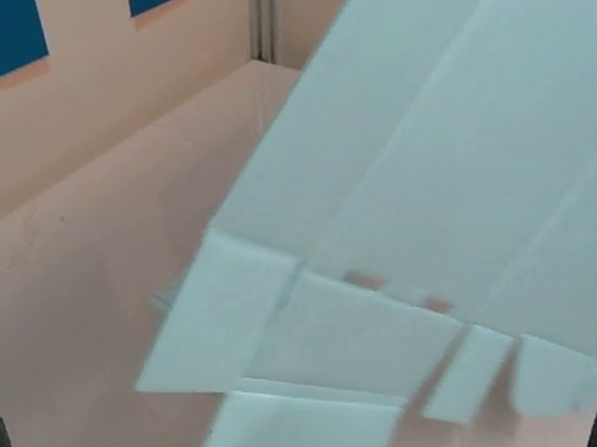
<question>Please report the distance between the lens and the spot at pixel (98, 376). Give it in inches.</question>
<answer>It's roughly 17.0 inches from the lens.</answer>
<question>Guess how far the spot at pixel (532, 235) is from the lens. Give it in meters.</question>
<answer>Depth: 0.227 meters.</answer>
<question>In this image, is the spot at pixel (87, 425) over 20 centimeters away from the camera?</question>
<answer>yes</answer>
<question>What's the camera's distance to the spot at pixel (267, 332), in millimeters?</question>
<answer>It's 169 millimeters away.</answer>
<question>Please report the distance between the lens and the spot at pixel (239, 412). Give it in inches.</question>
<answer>Its depth is about 7.1 inches.</answer>
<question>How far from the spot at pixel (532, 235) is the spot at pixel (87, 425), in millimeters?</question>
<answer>Looks like 325 millimeters.</answer>
